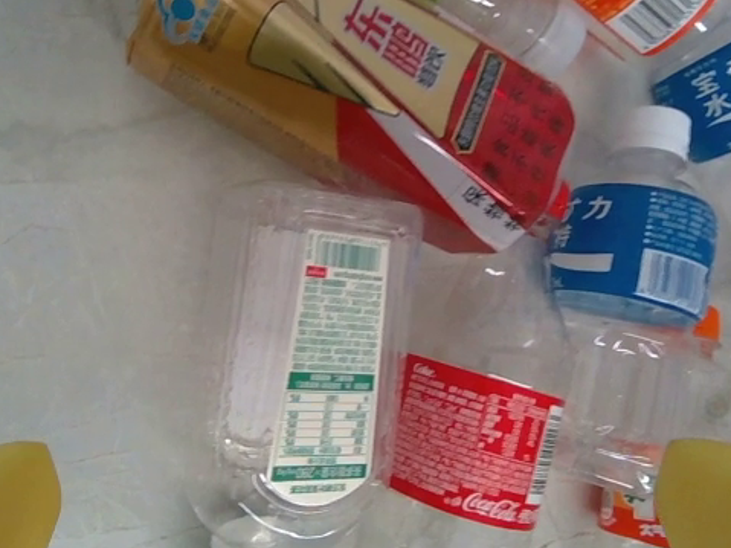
Comparing the point at [582, 130] and the point at [148, 104], the smaller distance from the camera belongs to the point at [148, 104].
The depth of the point at [670, 435] is 24.8 cm.
With the point at [159, 90] set to zero depth, the point at [588, 411] sits at 3.3 cm.
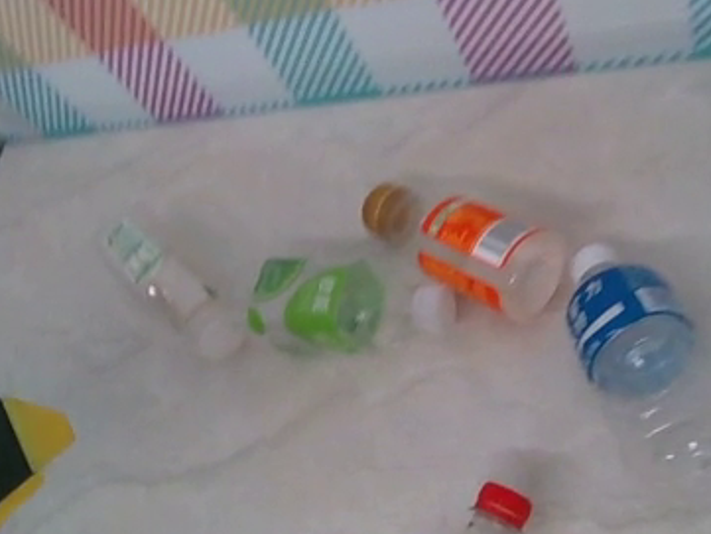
Comparing the point at [111, 56] and the point at [570, 268], the smaller distance from the camera belongs to the point at [570, 268].
The depth of the point at [134, 495] is 57.3 cm.
With the point at [532, 424] set to zero depth, the point at [184, 265] sits at 15.0 cm.
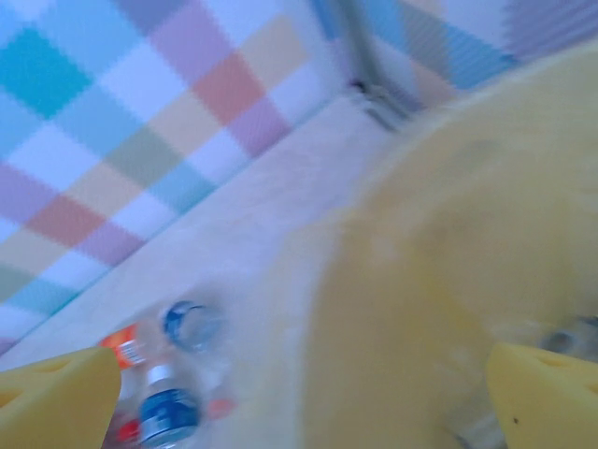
Comparing the point at [254, 64] and the point at [519, 185], the smaller distance from the camera belongs to the point at [519, 185].
The depth of the point at [286, 49] is 56.6 cm.
With the point at [30, 104] set to zero depth, the point at [263, 192] sits at 14.2 cm.
